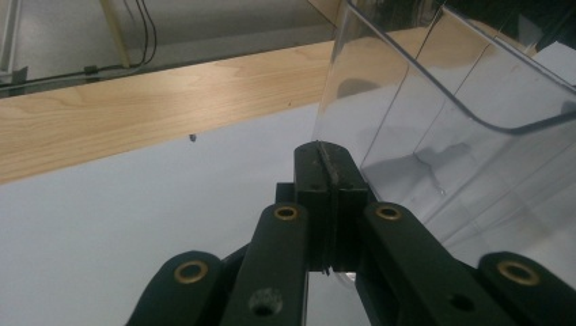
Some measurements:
Depth to the point at <146, 60>, please. I need it in millimeters. No need to be exact.
Answer: ~1357mm
From this vantage point, how far off is the wooden strip @ <136, 116>? I need it in millimeters. No need to be exact.
Answer: ~217mm
does the camera sit more than 96mm from the point at <131, 114>
Write 1 for yes and 0 for no.
Answer: 1
Is the point at <21, 67> nearer than 920mm to the camera or not? Write 1 for yes and 0 for no.
Answer: 0
So how far away from us is the point at <324, 313> in this picture? I need it in millimeters. No need to be exact.
Answer: ~128mm
Can you estimate how far the wooden strip @ <136, 116> is from the point at <131, 114>? I need it in millimeters. No need to be exact.
Answer: ~5mm
The point at <231, 19>: how much farther than the point at <18, 102>? I need it in millimeters. No need to be exact.
Answer: ~1494mm
